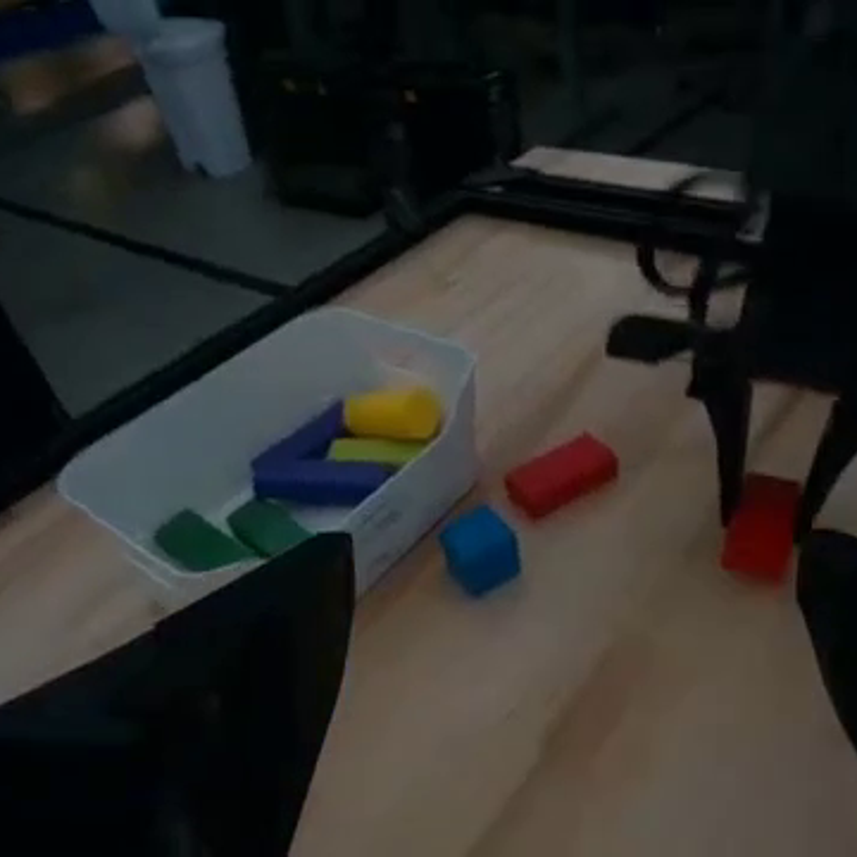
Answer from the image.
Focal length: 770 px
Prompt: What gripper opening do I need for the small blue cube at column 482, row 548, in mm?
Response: Around 41 millimeters.

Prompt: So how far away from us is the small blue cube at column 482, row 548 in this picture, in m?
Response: Around 0.39 meters.

